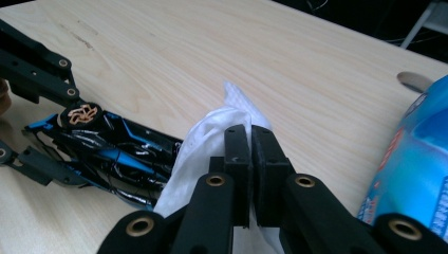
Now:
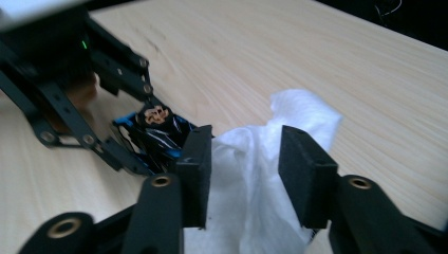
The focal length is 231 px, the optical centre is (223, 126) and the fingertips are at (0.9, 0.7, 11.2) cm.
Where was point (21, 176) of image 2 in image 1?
out of view
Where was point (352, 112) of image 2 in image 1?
[291, 93]
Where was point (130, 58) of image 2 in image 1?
[45, 58]
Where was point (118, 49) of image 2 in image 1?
[29, 47]
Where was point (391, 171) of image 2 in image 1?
[328, 142]
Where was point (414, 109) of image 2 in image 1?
[343, 85]
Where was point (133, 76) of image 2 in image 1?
[52, 78]
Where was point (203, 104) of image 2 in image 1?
[144, 98]
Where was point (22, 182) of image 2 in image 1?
out of view
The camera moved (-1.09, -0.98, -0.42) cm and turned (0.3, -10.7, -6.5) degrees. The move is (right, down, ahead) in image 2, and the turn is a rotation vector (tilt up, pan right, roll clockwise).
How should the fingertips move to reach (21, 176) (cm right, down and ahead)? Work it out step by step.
In image 1: out of view, so can't triangulate
Depth by eye ≈ 20.2 cm
Right of the camera ≈ -17.9 cm
Down from the camera ≈ 4.4 cm
From the fingertips = (right, down, depth) - fingertips = (-17.9, 4.4, 20.2) - (0.9, 0.7, 11.2) = (-18.8, 3.7, 9.0) cm
Between the fingers? no
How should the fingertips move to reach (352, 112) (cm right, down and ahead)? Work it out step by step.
In image 1: (291, 93)
Lens distortion: small
With the camera's turn undone = (291, 93) rotated by (-0.3, 10.7, 6.5) degrees = (345, 103)
Parallax in y = 103 - 112 = -9 px, too small to triangulate
Depth by eye ≈ 25.0 cm
Right of the camera = (x - centre x) × depth / focal length = (352 - 223) × 25.0 / 231 = 14.0 cm
Down from the camera = (y - centre y) × depth / focal length = (112 - 126) × 25.0 / 231 = -1.5 cm
From the fingertips = (right, down, depth) - fingertips = (14.0, -1.5, 25.0) - (0.9, 0.7, 11.2) = (13.1, -2.2, 13.8) cm
Between the fingers? no
